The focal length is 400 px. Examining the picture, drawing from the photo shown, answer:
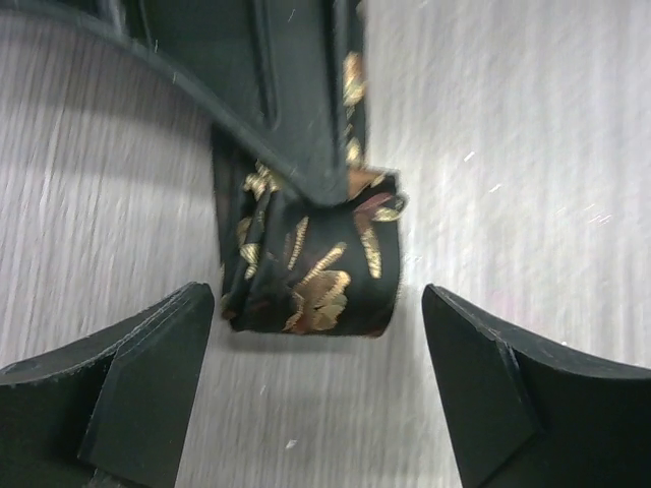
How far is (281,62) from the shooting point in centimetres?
12.1

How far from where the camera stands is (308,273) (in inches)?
5.14

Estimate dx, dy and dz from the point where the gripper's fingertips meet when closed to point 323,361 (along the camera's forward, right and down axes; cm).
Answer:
(1.4, 0.2, 2.9)

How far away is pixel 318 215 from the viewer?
0.443 ft

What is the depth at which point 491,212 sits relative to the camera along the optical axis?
179 millimetres

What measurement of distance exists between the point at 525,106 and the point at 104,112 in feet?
0.616

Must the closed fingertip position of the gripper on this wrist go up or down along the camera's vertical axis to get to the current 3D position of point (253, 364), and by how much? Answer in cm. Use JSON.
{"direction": "down", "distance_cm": 2.9}

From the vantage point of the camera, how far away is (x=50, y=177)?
15.9 cm

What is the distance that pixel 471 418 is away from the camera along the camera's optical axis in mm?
104

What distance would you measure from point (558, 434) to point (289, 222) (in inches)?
3.68

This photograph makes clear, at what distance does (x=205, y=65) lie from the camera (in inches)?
4.62

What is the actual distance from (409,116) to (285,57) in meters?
0.077

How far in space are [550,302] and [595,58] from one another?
12.3 cm

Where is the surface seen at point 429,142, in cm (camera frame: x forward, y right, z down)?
(17.9, 4.6, -4.6)

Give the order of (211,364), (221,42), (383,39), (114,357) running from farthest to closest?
(383,39) > (211,364) > (221,42) > (114,357)

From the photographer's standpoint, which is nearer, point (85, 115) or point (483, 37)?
point (85, 115)

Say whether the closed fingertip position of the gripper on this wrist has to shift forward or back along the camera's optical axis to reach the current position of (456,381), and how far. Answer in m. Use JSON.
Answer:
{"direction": "back", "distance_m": 0.034}

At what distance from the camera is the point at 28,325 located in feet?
0.498

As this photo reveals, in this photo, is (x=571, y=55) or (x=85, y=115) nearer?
(x=85, y=115)

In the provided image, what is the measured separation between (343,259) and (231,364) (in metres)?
0.067

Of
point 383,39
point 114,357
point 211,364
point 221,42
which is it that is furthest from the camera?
point 383,39

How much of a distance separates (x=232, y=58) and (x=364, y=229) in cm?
6.7

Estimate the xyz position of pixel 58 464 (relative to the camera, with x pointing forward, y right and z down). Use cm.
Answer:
(6.6, -4.5, 3.6)

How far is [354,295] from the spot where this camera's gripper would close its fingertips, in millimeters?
22

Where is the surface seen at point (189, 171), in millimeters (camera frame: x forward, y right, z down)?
(166, -57, -31)

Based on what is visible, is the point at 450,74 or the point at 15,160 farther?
the point at 450,74

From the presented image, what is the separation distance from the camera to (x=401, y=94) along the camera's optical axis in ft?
0.591
